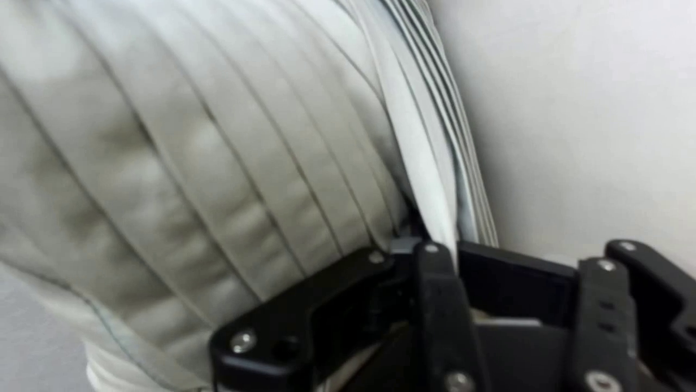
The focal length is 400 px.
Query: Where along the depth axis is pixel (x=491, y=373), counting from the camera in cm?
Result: 8.0cm
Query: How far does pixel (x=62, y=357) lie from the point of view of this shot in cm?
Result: 38.0cm
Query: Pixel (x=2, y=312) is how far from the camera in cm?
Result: 35.5cm
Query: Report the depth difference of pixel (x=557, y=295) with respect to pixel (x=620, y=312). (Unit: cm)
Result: 2.7cm
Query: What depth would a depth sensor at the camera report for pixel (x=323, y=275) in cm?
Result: 11.1cm
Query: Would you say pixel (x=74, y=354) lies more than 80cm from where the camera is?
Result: nope
